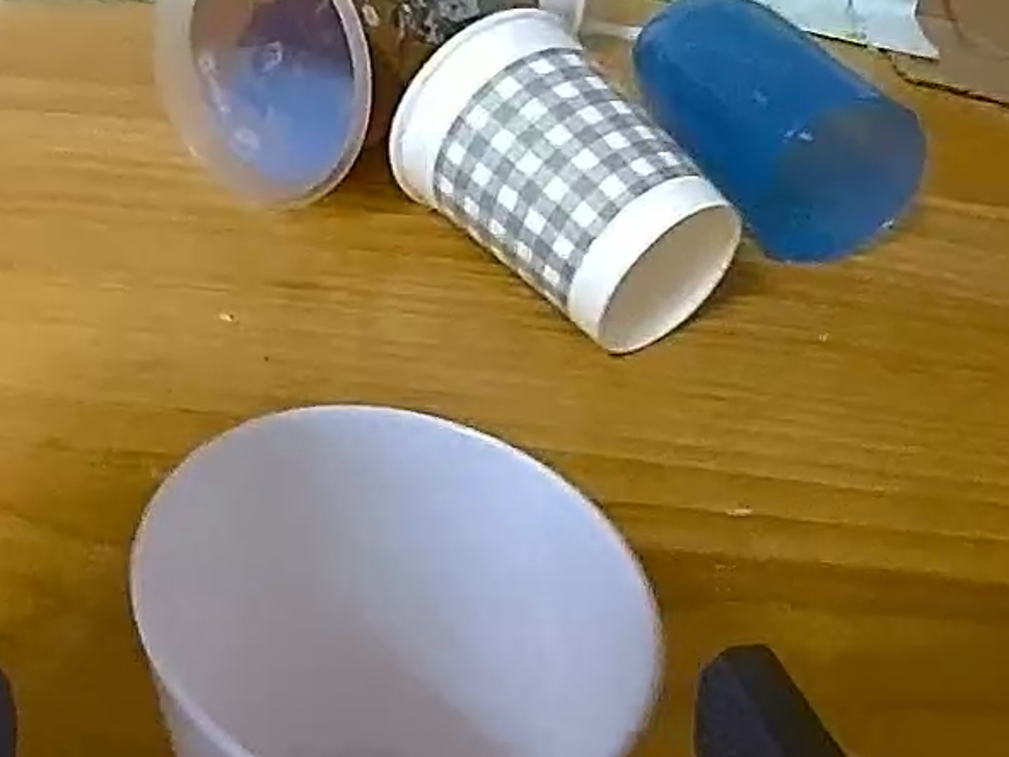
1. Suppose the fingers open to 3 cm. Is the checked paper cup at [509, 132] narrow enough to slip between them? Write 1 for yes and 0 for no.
0
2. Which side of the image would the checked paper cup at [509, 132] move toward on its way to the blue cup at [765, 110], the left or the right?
Right.
